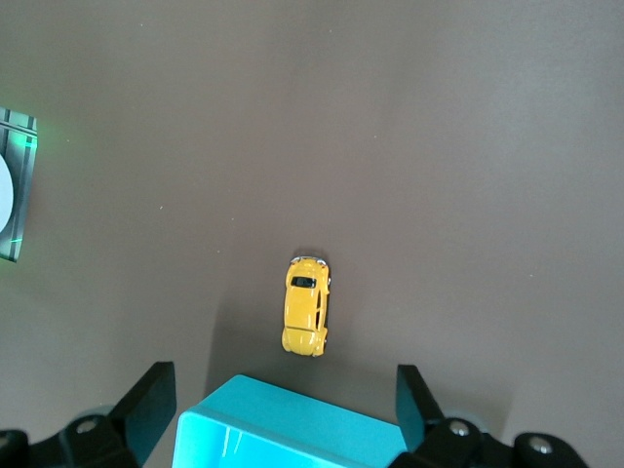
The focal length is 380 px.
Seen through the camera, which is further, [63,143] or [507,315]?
[63,143]

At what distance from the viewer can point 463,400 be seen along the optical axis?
1.282ft

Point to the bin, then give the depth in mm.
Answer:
(292, 428), 357 mm

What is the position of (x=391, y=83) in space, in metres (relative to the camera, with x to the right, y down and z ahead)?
(0.077, -0.152, 0.374)

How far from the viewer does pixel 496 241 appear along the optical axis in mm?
367

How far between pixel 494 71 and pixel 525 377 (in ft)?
0.985

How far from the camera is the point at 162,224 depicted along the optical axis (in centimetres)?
45.4

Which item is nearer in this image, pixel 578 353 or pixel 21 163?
pixel 578 353

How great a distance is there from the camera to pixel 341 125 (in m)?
0.390

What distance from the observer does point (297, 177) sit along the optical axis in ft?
1.338

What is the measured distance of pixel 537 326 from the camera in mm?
366

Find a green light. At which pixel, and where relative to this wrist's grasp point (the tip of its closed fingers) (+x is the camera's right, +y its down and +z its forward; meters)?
[15, 185], offset (-0.392, -0.127, 0.339)

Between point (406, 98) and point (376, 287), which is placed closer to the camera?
point (406, 98)

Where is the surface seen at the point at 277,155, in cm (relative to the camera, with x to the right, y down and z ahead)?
(-4.0, -8.7, 41.0)

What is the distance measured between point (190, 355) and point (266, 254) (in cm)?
16.5

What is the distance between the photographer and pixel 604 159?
338 mm

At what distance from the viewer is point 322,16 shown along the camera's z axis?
383 millimetres

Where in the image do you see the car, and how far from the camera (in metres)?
(306,304), 0.386 metres

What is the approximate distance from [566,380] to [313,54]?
0.414 metres

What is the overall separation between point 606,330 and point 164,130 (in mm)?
507
